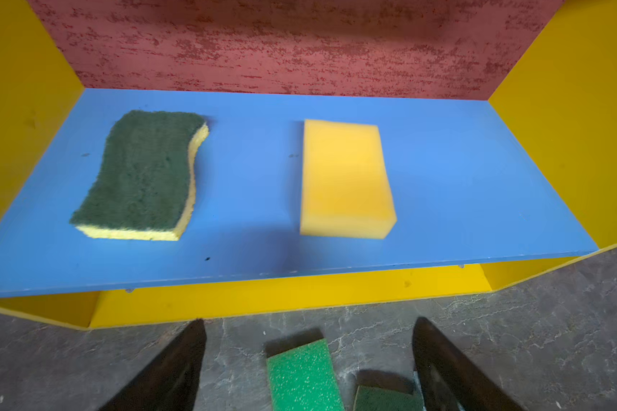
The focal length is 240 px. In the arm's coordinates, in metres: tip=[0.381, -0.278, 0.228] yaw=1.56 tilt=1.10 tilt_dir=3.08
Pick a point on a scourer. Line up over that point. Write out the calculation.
Scourer: at (305, 389)
Where the gripper would land: (285, 365)
Gap right in the picture ≈ 0.020 m
Gap up in the picture ≈ -0.018 m
Picture right, in the arm's axes = (cos(yaw), sin(yaw)) = (cos(1.56), sin(1.56)) = (0.011, 1.000)
Picture up, in the arm's axes = (-sin(yaw), cos(yaw)) = (-1.000, 0.011)
Move = gap right · picture right + gap up · picture up = 0.020 · (0.011, 1.000) + (-0.018) · (-1.000, 0.011) = (0.018, 0.020) m
Goal = tip + move = (0.381, -0.278) + (0.018, 0.020) = (0.399, -0.258) m
Length of the move = √(0.018² + 0.020²) = 0.027 m
Lined up to begin with (within 0.02 m)? 0.027 ≥ 0.02, so no
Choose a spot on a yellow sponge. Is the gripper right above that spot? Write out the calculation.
Yellow sponge: at (345, 191)
Where the gripper would land: (285, 365)
Gap right in the picture ≈ 0.035 m
Gap up in the picture ≈ 0.097 m
Picture right, in the arm's axes = (cos(yaw), sin(yaw)) = (cos(1.56), sin(1.56)) = (0.011, 1.000)
Picture up, in the arm's axes = (-sin(yaw), cos(yaw)) = (-1.000, 0.011)
Move = gap right · picture right + gap up · picture up = 0.035 · (0.011, 1.000) + 0.097 · (-1.000, 0.011) = (-0.097, 0.036) m
Goal = tip + move = (0.381, -0.278) + (-0.097, 0.036) = (0.284, -0.242) m
Length of the move = √((-0.097)² + 0.036²) = 0.103 m
Lined up (within 0.02 m)? 0.103 ≥ 0.02, so no
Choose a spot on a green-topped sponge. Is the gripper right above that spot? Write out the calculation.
Green-topped sponge: at (139, 201)
Where the gripper would land: (285, 365)
Gap right in the picture ≈ -0.114 m
Gap up in the picture ≈ 0.085 m
Picture right, in the arm's axes = (cos(yaw), sin(yaw)) = (cos(1.56), sin(1.56)) = (0.011, 1.000)
Picture up, in the arm's axes = (-sin(yaw), cos(yaw)) = (-1.000, 0.011)
Move = gap right · picture right + gap up · picture up = -0.114 · (0.011, 1.000) + 0.085 · (-1.000, 0.011) = (-0.086, -0.113) m
Goal = tip + move = (0.381, -0.278) + (-0.086, -0.113) = (0.295, -0.391) m
Length of the move = √((-0.086)² + (-0.113)²) = 0.142 m
Lined up (within 0.02 m)? 0.142 ≥ 0.02, so no
